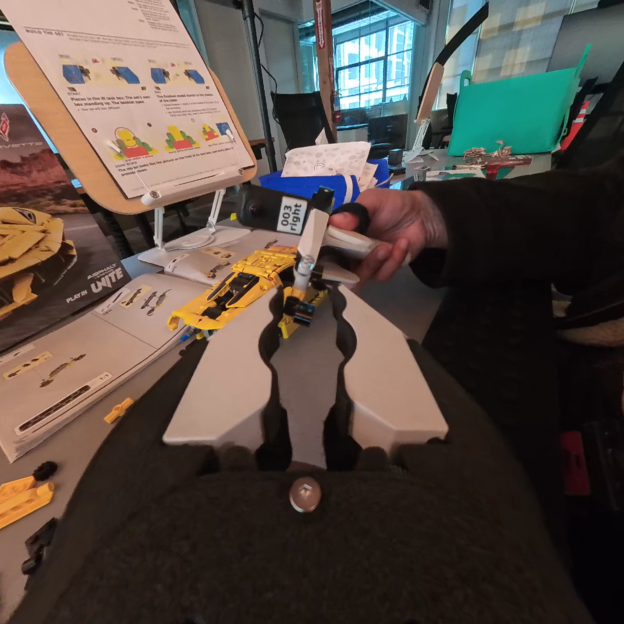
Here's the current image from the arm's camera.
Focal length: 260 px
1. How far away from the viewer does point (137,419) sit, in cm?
6.7 cm
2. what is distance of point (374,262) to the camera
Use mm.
261 mm
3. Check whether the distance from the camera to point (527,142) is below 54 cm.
no
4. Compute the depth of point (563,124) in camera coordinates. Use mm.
1028 mm
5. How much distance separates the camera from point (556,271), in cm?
28.3 cm
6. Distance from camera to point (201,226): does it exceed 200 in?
no
